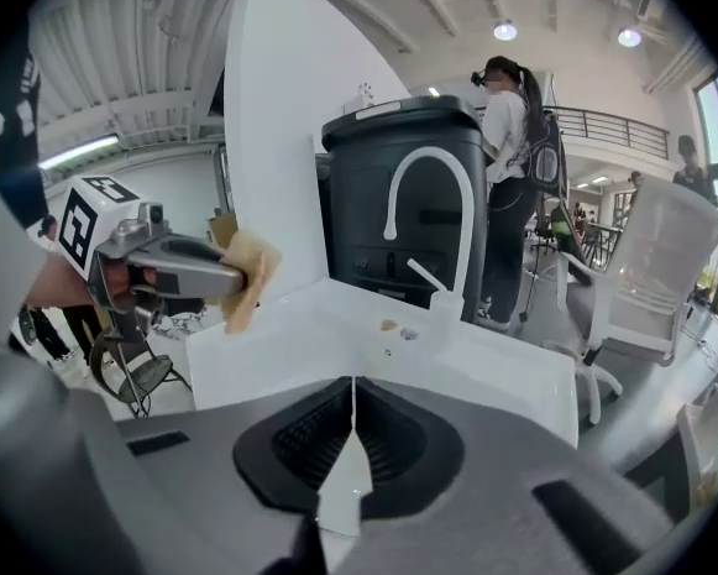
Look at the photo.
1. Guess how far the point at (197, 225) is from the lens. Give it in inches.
111.9 inches
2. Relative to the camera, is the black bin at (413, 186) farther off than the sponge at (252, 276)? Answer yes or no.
Yes
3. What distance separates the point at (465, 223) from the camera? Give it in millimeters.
235 millimeters
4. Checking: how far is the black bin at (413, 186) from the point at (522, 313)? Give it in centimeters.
134.1 centimeters
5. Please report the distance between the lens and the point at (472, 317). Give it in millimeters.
608 millimeters
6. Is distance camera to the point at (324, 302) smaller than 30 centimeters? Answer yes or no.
No
